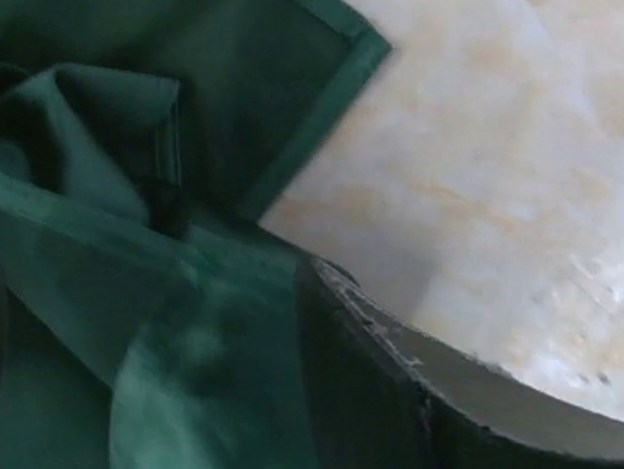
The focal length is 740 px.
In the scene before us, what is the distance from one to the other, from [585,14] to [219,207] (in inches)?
4.40

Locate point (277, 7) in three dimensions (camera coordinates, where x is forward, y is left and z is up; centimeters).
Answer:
(21.1, 1.0, 6.5)

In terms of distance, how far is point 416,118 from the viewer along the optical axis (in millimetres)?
219

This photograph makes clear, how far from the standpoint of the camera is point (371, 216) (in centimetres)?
22.5

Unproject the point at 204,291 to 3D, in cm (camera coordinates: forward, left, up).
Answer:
(17.9, 2.6, -1.4)

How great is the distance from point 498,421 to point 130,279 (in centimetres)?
11.4

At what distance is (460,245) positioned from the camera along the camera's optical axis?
0.224 metres

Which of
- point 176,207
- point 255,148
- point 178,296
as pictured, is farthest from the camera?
point 255,148

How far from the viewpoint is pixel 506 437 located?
72 millimetres

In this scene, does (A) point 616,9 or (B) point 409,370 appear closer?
(B) point 409,370

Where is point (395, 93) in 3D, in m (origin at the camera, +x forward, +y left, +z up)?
(0.218, -0.023, 0.041)

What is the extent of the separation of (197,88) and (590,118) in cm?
10.9

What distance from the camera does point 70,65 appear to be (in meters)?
0.192

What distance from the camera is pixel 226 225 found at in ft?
0.663

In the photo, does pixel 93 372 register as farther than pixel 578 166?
No

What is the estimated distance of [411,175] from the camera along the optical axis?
222 millimetres

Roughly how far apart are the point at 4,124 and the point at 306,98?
0.087m

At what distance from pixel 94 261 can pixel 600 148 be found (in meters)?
0.139

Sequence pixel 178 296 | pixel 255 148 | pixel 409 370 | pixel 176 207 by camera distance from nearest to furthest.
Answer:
pixel 409 370
pixel 178 296
pixel 176 207
pixel 255 148

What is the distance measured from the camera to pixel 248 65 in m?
0.216

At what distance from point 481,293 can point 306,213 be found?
54 mm

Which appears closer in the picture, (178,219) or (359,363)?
(359,363)

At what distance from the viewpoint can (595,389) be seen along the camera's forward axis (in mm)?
228
